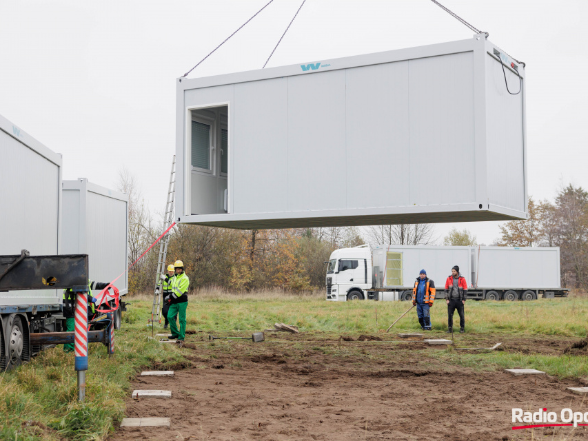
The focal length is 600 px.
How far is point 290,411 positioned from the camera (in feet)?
21.0

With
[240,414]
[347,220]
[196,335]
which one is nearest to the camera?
[240,414]

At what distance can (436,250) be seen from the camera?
29341mm

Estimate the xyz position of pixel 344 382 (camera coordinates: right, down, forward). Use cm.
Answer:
(70, 225, 837)

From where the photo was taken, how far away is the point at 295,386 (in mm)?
7977

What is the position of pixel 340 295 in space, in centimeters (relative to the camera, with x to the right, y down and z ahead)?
(219, 353, 2815)

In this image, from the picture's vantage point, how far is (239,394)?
730 centimetres

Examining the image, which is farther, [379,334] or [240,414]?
[379,334]

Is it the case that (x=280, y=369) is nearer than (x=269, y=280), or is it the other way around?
(x=280, y=369)

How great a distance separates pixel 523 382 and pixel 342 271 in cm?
2016

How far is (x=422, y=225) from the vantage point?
45.0 meters

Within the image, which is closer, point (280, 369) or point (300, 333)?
point (280, 369)

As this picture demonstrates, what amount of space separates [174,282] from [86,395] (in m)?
7.13

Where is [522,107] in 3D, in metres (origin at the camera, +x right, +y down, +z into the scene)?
(3.29, -1.63, 8.68)

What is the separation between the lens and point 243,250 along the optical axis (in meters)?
37.8

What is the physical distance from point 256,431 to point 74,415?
1.59 metres

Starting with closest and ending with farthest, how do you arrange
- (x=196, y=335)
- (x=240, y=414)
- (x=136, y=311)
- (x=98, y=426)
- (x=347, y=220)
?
(x=98, y=426), (x=240, y=414), (x=347, y=220), (x=196, y=335), (x=136, y=311)

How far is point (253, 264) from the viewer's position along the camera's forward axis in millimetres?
38109

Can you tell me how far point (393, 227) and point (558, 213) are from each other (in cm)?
1230

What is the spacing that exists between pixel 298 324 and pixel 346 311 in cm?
415

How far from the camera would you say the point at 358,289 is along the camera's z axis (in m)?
28.2

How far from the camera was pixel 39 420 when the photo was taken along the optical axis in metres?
4.97

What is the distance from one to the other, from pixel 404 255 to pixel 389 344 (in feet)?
54.5
